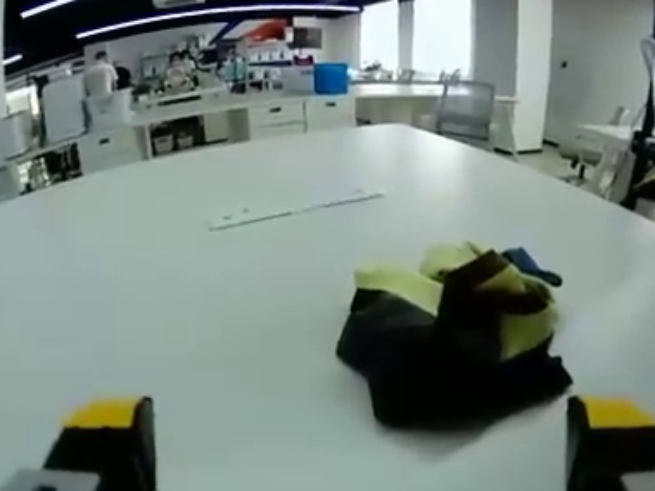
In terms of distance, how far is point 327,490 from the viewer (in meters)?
0.190

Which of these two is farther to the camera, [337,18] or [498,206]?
[337,18]

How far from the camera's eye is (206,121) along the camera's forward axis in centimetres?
473.4

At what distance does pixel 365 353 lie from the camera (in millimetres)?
269

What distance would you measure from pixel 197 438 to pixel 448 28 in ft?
20.895

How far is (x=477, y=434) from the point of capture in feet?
0.705

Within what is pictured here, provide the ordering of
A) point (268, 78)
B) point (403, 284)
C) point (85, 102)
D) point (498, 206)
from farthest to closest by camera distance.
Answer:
point (268, 78) → point (85, 102) → point (498, 206) → point (403, 284)

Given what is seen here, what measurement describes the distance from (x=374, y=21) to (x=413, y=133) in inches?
259.37

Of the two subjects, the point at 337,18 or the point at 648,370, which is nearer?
the point at 648,370

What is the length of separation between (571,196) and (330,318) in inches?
23.36

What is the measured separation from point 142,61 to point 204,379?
6.865m

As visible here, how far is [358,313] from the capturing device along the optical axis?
0.951 ft

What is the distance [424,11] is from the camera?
5340 millimetres

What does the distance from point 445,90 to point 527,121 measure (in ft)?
6.043

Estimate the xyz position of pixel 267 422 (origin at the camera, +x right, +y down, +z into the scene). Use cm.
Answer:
(-4.5, 12.7, 23.9)

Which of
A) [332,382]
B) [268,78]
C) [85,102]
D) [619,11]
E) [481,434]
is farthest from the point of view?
[268,78]

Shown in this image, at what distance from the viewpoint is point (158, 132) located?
14.802ft

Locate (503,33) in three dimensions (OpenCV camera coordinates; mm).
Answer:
(2098, -2611, 3533)

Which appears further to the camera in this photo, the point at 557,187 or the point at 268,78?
the point at 268,78

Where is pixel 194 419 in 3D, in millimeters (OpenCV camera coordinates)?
(-102, 129, 239)

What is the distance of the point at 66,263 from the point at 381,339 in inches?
19.12

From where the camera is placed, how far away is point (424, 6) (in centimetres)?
529.9

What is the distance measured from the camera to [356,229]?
0.513 metres
